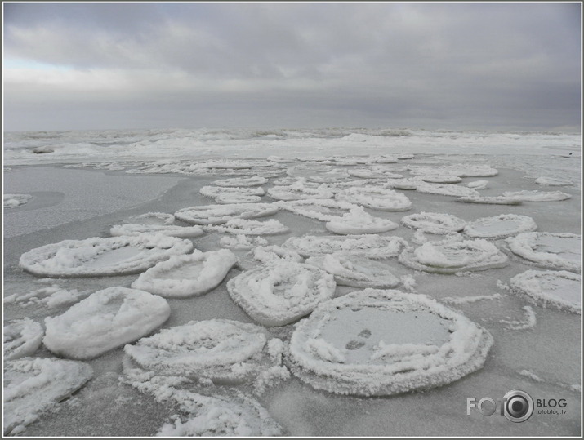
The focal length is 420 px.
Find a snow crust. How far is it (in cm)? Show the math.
Location: (385, 344)
Edge pixels: (288, 349), (492, 341)
Size in the image = √((492 - 288)² + (349 - 341)²) = 204 px
True size ≈ 153.0 cm
Distance from the camera = focal length · true size / size in the image = 420 · 153.0 / 204 = 315.0 cm
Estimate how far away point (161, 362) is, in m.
2.981
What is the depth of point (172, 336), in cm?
323.5
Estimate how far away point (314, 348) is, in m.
3.121
